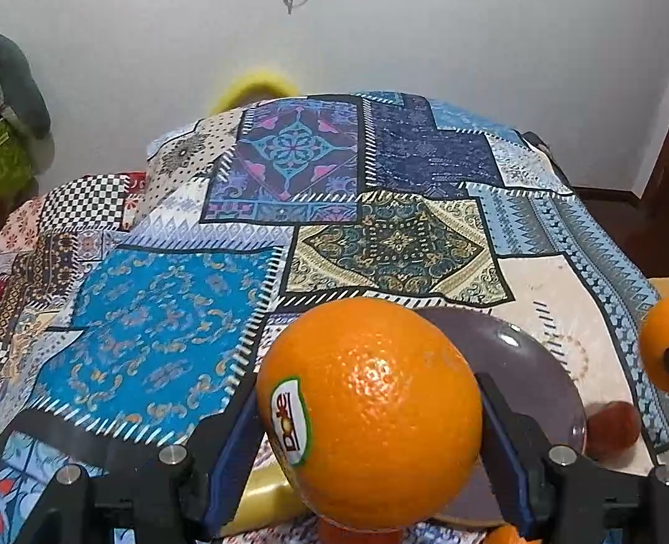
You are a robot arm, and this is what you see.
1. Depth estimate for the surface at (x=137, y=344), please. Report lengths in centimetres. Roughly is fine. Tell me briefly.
Close to 30 cm.
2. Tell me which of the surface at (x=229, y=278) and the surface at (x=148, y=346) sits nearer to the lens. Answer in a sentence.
The surface at (x=148, y=346) is closer to the camera.
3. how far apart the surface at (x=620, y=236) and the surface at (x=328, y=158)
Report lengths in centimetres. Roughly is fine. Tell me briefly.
roughly 185 cm
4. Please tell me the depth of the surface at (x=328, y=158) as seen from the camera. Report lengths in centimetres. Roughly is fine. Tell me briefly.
52 cm or so.
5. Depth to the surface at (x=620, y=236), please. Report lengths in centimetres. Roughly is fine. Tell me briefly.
160 cm.
